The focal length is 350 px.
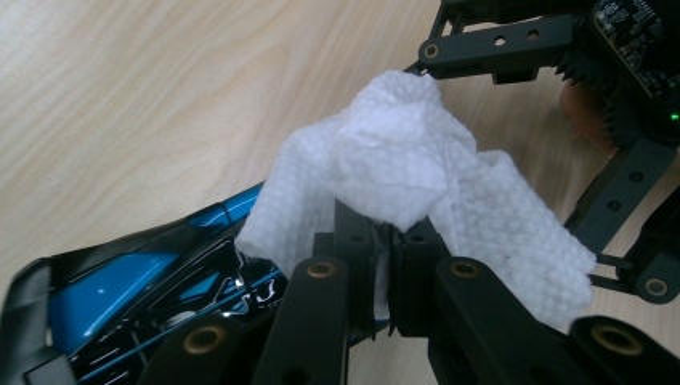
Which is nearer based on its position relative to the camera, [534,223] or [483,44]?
[534,223]

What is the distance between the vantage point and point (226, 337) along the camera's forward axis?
0.055m

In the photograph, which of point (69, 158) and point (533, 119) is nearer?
point (69, 158)

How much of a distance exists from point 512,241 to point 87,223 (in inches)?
5.65

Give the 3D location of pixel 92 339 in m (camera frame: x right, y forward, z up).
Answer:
(-0.068, 0.094, -0.040)

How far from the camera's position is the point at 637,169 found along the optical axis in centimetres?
10.2

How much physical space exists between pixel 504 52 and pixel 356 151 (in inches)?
2.89

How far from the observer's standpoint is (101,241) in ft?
0.418

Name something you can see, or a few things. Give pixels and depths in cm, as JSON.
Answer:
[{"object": "white wet wipe", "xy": [401, 175], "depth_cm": 7.8}]

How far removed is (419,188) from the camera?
0.078 metres

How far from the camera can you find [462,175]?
0.307 ft

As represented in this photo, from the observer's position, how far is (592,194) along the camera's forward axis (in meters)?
0.110

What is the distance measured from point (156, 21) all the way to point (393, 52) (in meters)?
0.117

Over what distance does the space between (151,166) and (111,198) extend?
0.062 ft

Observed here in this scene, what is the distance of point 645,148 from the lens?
10.1cm

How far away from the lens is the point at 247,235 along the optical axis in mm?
93

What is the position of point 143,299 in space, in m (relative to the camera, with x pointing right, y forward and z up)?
(-0.057, 0.100, -0.031)

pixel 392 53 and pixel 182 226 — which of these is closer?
pixel 182 226
